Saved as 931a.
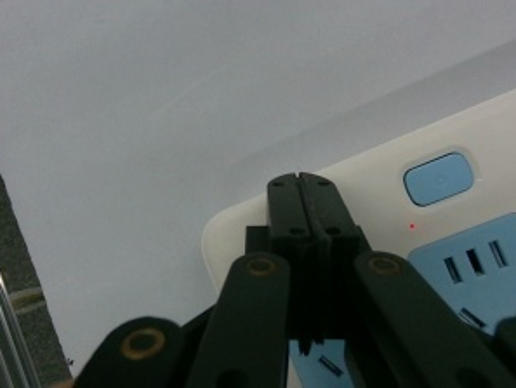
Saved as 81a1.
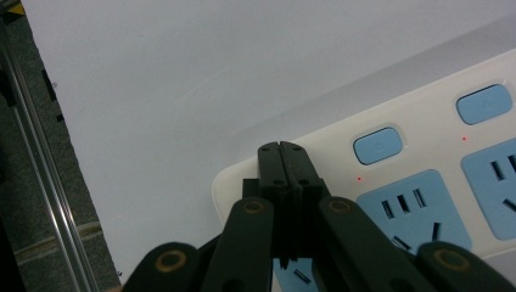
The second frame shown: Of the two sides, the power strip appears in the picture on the right.
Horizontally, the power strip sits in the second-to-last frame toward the right.
